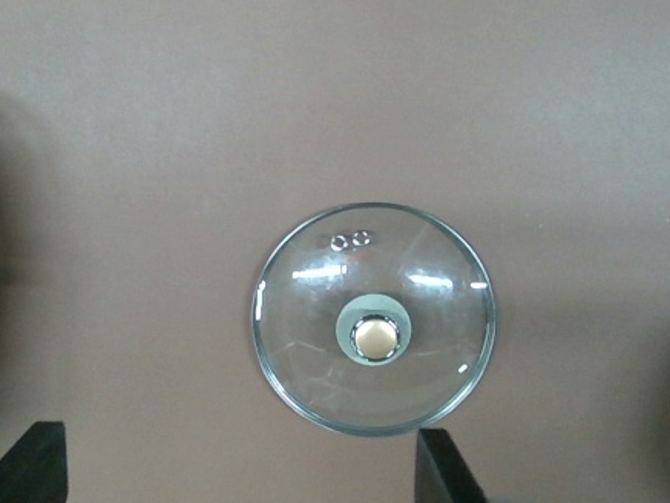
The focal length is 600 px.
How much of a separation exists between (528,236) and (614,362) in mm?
155

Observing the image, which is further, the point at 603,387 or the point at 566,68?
the point at 603,387

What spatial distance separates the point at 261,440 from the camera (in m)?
0.625

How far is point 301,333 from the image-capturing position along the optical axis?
607 millimetres

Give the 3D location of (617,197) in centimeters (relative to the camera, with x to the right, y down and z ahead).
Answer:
(26.9, -5.3, 59.4)

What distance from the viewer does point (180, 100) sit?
56.8cm

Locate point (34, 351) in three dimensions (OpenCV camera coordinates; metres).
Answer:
(-0.318, 0.107, 0.604)

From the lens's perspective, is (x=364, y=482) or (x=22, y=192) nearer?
(x=22, y=192)

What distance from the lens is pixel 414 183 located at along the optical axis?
0.587 metres

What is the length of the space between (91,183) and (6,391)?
246mm

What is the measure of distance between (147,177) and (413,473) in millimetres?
409

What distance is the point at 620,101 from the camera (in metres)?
0.580

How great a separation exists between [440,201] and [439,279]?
0.254 feet

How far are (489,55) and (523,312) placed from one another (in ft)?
0.823

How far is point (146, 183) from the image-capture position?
58.0cm

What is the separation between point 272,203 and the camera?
58.6 cm

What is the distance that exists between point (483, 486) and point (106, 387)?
16.05 inches

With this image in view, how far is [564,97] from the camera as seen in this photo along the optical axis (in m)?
0.578

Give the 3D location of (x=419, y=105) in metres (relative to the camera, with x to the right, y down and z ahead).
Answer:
(0.080, -0.141, 0.575)

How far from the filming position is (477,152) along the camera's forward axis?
584 mm
